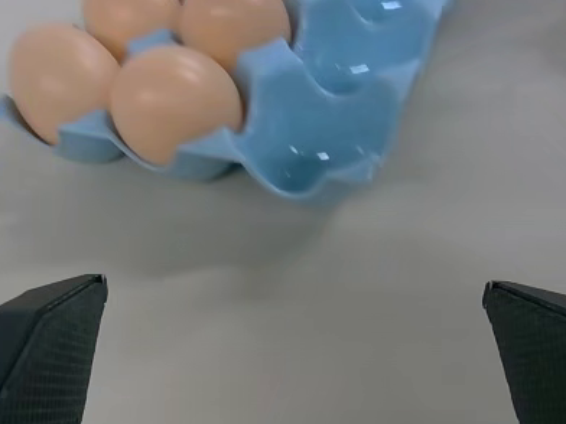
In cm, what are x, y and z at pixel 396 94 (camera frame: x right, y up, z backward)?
(4.0, 4.1, -20.6)

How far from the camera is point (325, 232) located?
0.195 m

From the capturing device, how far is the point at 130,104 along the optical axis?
0.193 m

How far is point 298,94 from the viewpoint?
0.198 metres

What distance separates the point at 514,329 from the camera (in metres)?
0.094

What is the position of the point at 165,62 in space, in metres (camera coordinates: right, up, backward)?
(-0.039, 0.050, -0.192)

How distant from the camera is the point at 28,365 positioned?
2.58 inches

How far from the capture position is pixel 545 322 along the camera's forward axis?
0.084 m

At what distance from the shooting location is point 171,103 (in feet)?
0.618

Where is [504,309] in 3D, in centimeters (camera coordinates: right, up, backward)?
(3.8, -1.7, -9.8)

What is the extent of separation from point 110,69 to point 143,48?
15mm

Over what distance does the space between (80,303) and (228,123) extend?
0.387 feet

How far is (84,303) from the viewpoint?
89 millimetres

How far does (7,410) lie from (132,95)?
0.482 feet

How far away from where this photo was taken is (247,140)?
192 millimetres
